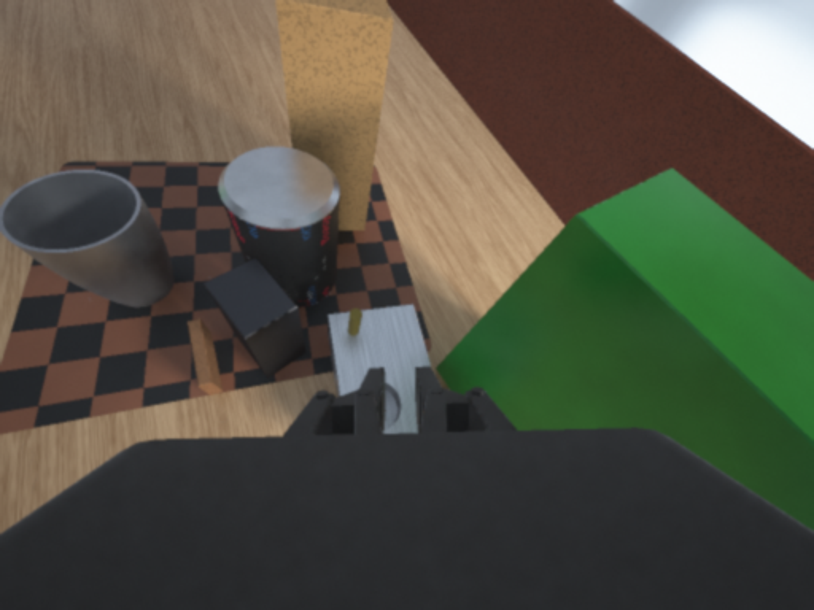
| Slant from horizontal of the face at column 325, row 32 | 90 degrees |
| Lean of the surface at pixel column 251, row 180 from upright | 90 degrees |
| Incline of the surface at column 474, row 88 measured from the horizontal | 90 degrees |
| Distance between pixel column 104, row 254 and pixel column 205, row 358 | 3.3 inches |
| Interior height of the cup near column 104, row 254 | 3.1 inches |
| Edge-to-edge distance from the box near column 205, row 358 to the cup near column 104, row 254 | 1.6 inches |
